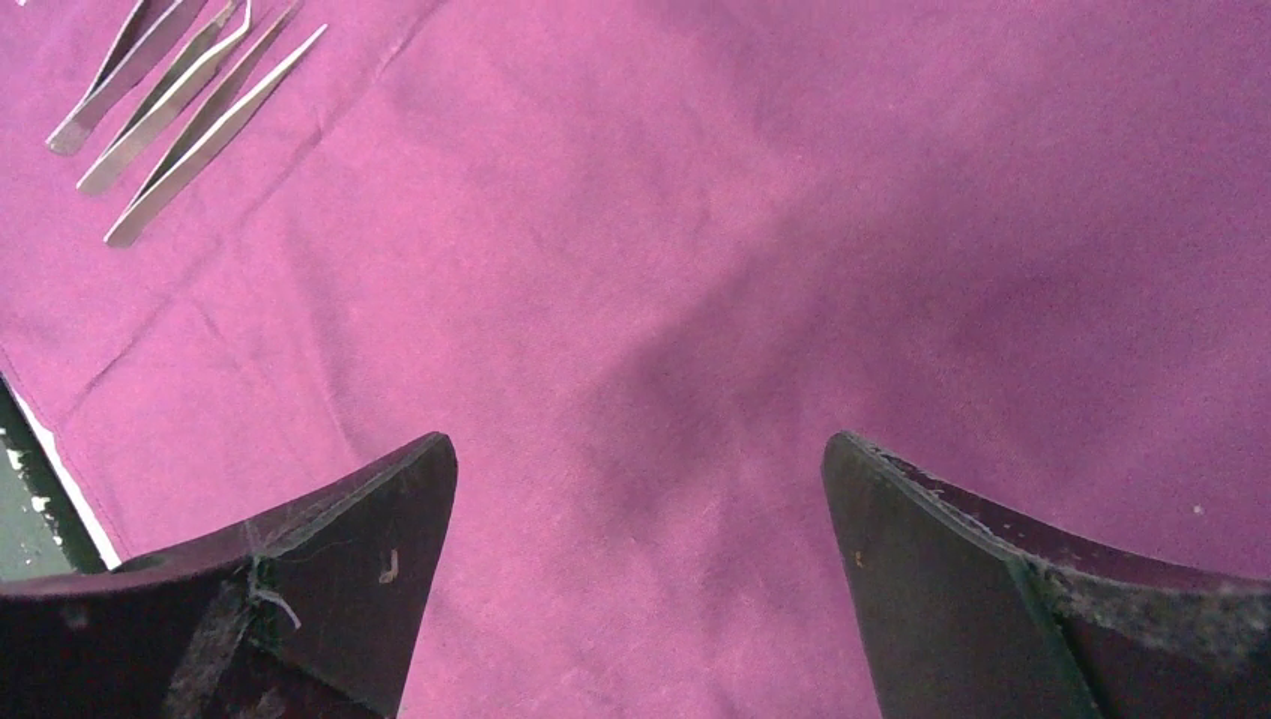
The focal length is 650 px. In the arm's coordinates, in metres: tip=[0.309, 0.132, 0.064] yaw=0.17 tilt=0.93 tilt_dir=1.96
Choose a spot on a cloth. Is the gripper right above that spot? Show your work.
Cloth: at (633, 238)
Where the gripper would land: (692, 428)
Offset right in the image ≈ -0.019 m
Offset up in the image ≈ 0.061 m
Image right, in the arm's axes = (cos(yaw), sin(yaw)) = (cos(0.17), sin(0.17)) = (0.986, 0.169)
Image up, in the arm's axes = (-sin(yaw), cos(yaw)) = (-0.169, 0.986)
Move = offset right * image right + offset up * image up = -0.019 * (0.986, 0.169) + 0.061 * (-0.169, 0.986) = (-0.029, 0.057) m
New position = tip + move = (0.309, 0.132) + (-0.029, 0.057) = (0.280, 0.189) m
Distance to move = sqrt((-0.029)^2 + 0.057^2) = 0.064 m
Lined up (within 0.02 m)? 0.064 >= 0.02, so no
